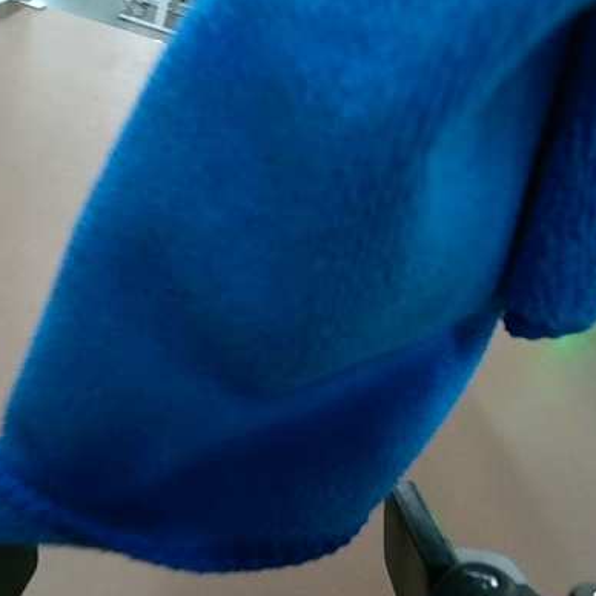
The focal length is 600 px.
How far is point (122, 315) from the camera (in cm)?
8.9
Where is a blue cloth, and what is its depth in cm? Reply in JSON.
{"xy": [418, 126], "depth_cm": 7.4}
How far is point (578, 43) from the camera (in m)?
0.083
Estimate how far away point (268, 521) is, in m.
0.108
